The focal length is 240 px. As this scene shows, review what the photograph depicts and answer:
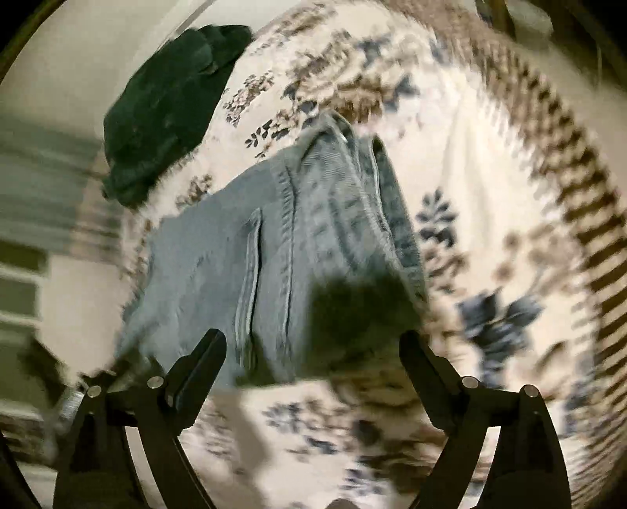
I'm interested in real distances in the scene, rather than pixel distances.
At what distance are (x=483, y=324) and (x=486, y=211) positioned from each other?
12.5 cm

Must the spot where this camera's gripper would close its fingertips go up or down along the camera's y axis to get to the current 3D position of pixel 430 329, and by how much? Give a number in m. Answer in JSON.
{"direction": "down", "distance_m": 0.034}

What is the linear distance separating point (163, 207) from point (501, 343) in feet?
3.046

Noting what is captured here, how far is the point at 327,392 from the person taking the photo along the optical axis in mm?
286

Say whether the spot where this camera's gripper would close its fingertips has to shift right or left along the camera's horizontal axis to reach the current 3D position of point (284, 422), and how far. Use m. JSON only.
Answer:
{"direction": "left", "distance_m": 0.045}

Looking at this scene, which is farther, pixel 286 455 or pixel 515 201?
pixel 286 455

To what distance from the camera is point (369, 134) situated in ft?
1.035

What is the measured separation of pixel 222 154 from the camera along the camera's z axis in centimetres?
54.5

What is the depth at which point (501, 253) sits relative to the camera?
200 millimetres

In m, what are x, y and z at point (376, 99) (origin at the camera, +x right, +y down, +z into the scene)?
(0.106, -0.273, 0.318)

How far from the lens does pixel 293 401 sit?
1.019 feet

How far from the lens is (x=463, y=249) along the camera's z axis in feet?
0.744

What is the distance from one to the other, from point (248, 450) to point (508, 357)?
0.449 m

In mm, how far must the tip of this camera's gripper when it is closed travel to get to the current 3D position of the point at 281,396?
256

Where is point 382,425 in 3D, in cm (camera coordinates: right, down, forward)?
(8.6, 19.6, 23.9)

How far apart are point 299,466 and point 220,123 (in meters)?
0.863

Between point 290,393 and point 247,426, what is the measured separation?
0.139 metres

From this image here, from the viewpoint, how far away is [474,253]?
0.219 m

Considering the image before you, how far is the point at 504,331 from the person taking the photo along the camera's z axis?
0.186 m

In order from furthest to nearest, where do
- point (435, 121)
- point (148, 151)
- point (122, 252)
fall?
point (122, 252)
point (148, 151)
point (435, 121)

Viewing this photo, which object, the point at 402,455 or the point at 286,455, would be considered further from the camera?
the point at 286,455

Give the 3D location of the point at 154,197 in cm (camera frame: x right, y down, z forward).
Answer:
(-63.7, -27.6, 79.3)

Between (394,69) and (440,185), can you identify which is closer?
(440,185)

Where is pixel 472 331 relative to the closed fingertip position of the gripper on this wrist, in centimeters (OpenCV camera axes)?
(16.8, 3.3, 7.8)

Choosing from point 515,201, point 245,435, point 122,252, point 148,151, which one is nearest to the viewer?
point 515,201

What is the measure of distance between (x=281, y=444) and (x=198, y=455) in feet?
1.155

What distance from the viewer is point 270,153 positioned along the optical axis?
17.12 inches
